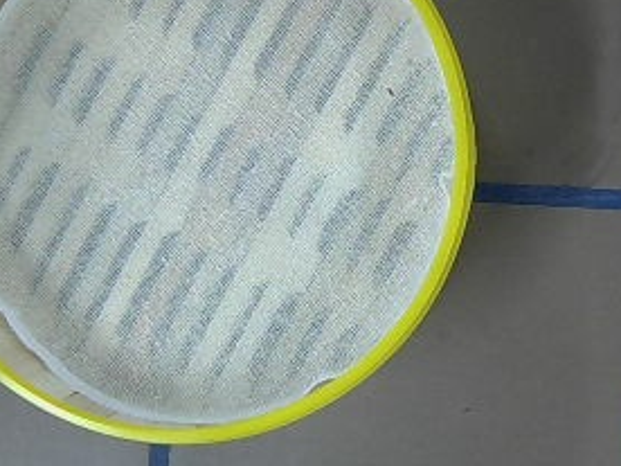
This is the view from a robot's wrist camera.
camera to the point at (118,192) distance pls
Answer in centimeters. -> 44.4 centimetres
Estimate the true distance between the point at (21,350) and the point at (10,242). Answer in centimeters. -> 4.4 centimetres
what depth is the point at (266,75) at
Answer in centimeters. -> 43.1 centimetres
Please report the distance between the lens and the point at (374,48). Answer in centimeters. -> 41.9 centimetres
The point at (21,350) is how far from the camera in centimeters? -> 44.1 centimetres
